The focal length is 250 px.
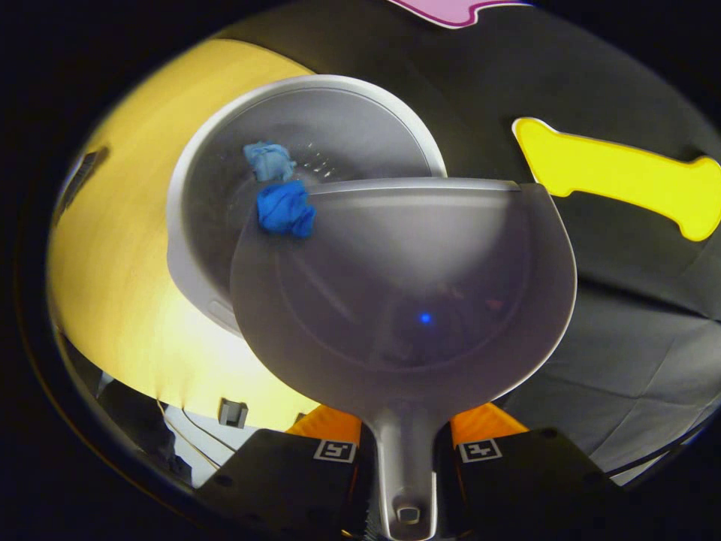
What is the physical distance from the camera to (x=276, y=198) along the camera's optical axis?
0.150 metres

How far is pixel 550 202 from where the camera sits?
12.2 cm

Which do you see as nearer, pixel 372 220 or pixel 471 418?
pixel 471 418

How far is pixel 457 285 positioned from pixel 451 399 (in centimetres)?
8.3

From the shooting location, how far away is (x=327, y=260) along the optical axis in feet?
0.543

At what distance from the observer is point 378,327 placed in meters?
0.151

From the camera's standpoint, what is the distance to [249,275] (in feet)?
0.470

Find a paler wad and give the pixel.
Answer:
(269, 160)

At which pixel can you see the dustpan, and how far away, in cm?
(401, 293), 15.7 cm

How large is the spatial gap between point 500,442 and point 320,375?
9.7 centimetres

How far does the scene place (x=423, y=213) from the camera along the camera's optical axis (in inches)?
6.04

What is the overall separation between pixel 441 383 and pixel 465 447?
59mm

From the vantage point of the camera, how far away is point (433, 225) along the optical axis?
0.153 m

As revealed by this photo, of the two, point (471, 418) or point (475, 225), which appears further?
point (475, 225)

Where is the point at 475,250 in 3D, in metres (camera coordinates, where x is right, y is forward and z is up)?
(0.077, 0.148, 0.016)

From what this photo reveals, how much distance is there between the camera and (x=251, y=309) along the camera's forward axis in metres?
0.132

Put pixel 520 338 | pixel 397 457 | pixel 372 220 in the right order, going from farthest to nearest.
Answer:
pixel 372 220 > pixel 520 338 > pixel 397 457

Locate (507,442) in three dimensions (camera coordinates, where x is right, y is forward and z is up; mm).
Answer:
(48, 51, -70)

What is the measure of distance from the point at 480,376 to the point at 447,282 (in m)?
0.072
